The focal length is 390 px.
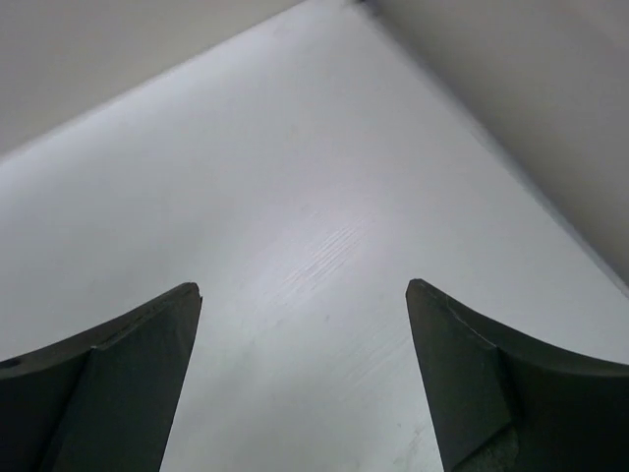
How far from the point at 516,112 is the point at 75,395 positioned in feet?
1.75

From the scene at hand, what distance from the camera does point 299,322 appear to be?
37.1 cm

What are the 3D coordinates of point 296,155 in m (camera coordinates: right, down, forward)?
(-0.022, -0.089, 0.416)

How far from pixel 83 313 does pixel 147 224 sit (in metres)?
0.10

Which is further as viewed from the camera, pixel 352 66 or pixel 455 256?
pixel 352 66

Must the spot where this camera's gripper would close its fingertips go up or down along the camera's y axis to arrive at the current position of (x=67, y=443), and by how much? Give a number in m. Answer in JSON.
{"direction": "down", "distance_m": 0.019}

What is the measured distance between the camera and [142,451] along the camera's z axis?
100 millimetres

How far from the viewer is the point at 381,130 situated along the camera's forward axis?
43.9 cm

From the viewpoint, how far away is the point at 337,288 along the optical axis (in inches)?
15.13

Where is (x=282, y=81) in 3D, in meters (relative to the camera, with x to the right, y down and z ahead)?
(-0.038, -0.178, 0.437)

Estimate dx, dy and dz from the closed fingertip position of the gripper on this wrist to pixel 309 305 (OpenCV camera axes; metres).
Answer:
(-0.002, 0.045, 0.228)

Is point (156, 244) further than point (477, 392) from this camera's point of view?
Yes

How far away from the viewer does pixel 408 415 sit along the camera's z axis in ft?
1.19

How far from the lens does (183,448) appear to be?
0.33 m

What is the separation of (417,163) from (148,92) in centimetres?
30.0

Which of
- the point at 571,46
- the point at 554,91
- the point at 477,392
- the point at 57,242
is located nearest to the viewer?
the point at 477,392

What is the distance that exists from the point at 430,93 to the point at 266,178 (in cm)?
22.5

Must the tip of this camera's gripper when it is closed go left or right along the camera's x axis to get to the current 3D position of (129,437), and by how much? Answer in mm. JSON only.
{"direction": "left", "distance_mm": 40}

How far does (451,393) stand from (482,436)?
1.8 centimetres

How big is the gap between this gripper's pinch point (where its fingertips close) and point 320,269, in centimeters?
23.9

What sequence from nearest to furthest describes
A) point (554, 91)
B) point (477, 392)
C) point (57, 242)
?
point (477, 392), point (57, 242), point (554, 91)

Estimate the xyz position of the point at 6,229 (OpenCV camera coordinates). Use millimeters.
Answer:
(-288, -9, 356)

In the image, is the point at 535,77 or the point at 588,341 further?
the point at 535,77

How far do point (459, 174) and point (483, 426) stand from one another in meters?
0.39

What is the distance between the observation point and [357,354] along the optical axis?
370 millimetres

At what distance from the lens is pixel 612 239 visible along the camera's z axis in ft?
1.53

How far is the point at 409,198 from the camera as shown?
16.56 inches
